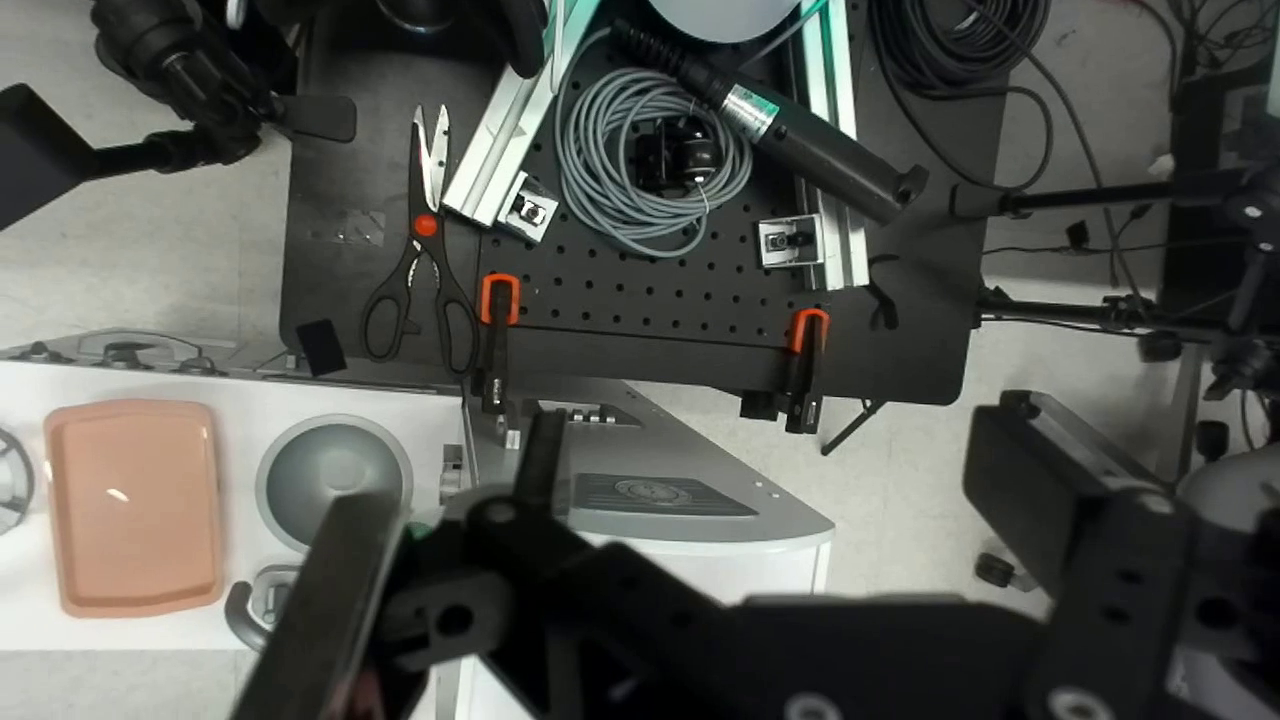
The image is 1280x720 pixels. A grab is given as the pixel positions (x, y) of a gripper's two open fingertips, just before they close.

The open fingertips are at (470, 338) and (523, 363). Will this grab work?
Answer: Yes

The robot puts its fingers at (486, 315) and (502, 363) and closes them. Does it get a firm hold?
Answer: No

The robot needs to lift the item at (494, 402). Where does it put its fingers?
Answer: [[468, 337], [520, 342]]

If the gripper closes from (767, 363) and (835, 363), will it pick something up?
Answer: Yes

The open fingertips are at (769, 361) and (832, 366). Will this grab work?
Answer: Yes

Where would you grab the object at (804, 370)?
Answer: [[775, 363], [825, 372]]

